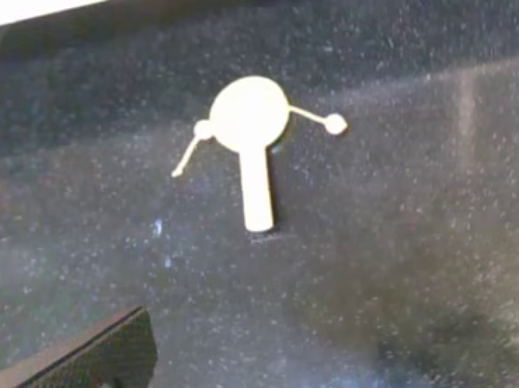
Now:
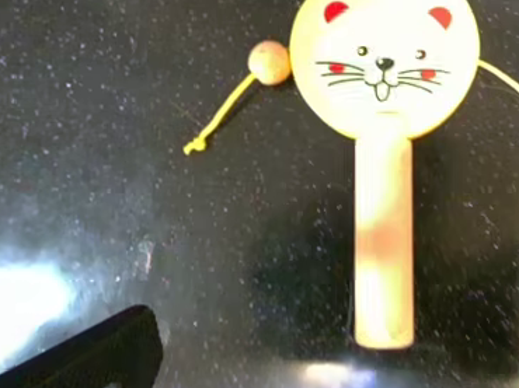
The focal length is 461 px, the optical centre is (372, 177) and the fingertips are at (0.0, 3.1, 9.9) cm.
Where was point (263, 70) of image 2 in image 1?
[201, 133]
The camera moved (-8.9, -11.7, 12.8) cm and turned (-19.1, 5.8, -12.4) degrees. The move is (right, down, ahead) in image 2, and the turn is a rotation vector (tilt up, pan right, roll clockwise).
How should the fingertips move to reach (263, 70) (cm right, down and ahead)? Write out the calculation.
Match in image 1: (201, 133)
Lens distortion: small
Without the rotation = (201, 133) rotated by (19.1, -5.8, 12.4) degrees = (157, -88)
Disparity in y = -88 − 70 = -158 px
Pixels from centre = -88 − 177 = -265 px
Depth = (focal length × move down − pixels from centre × move ahead) ÷ disparity = (461 × (-11.7) − (-265) × 12.8) ÷ (-158) = (-5393.7 − (-3392)) ÷ (-158) = -2001.7 ÷ (-158) = 12.7 cm
Right of the camera = (x − centre x) × depth ÷ focal length = (263 − 372) × 12.7 ÷ 461 = -3.0 cm
Down from the camera = (y − centre y) × depth ÷ focal length = (70 − 177) × 12.7 ÷ 461 = -2.9 cm
From the fingertips = (right, down, depth) − fingertips = (-3.0, -2.9, 12.7) − (0.0, 3.1, 9.9) = (-3.0, -6.0, 2.8) cm
If I closed now, would that point be between the fingertips? no
